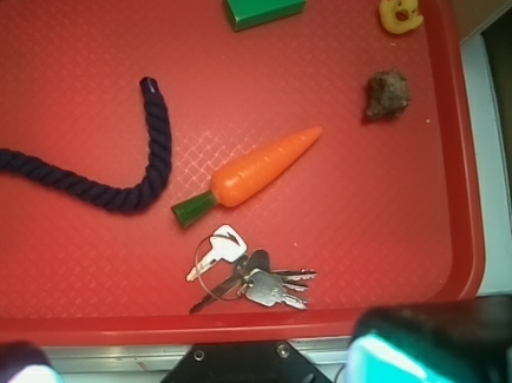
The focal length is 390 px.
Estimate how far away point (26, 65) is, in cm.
31.0
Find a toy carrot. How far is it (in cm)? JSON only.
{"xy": [260, 170], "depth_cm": 28.3}
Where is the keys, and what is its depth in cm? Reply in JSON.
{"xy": [251, 278], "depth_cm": 28.7}
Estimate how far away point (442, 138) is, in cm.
30.1
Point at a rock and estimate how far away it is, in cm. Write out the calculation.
Location: (389, 96)
Opposite edges: (386, 71), (386, 119)
Size in the image = 119 - 71 = 48 px
Actual size: about 3.7 cm
Depth = focal length * actual size / size in the image = 390 * 3.7 / 48 = 30.1 cm
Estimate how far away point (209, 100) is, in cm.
30.5
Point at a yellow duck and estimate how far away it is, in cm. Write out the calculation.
Location: (399, 15)
Opposite edges: (380, 18), (419, 11)
Size in the image = sqrt((419 - 380)^2 + (18 - 11)^2) = 40 px
Actual size: about 3.0 cm
Depth = focal length * actual size / size in the image = 390 * 3.0 / 40 = 29.2 cm
